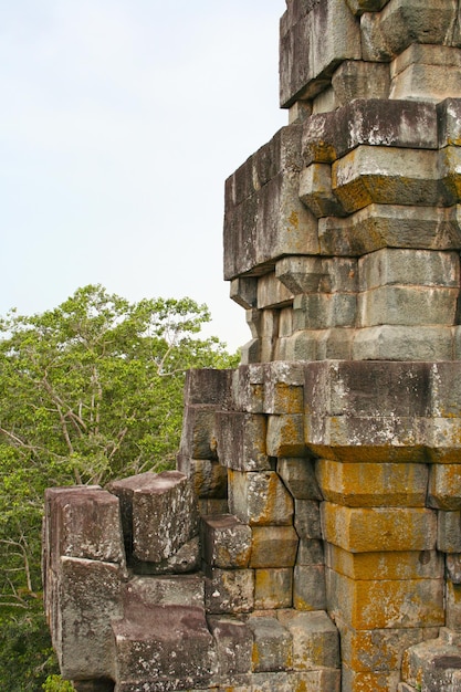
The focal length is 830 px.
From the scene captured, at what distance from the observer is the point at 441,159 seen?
17.4ft

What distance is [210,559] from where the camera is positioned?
5809mm

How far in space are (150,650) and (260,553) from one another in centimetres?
101

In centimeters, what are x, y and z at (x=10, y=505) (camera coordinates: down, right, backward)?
(349, -480, -1803)

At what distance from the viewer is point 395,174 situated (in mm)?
5262

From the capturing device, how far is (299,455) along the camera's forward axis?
5.61 meters

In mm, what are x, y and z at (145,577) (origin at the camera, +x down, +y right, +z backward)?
(1604, -590, -5719)

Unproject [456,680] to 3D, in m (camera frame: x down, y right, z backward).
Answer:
(1.95, 1.31, -4.80)

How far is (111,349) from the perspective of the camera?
20.7 m

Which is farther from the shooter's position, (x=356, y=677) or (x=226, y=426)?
(x=226, y=426)

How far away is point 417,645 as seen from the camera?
530 centimetres

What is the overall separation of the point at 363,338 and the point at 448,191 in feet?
3.60

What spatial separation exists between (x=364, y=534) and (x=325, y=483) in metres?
0.44

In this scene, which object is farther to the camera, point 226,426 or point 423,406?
point 226,426

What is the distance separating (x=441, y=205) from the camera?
5.43 m

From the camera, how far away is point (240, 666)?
5441 mm

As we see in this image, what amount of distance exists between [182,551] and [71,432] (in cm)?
1428

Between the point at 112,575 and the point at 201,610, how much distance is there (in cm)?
69

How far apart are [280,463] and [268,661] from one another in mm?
1310

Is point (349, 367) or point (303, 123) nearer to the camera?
point (349, 367)

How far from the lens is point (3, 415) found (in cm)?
1931
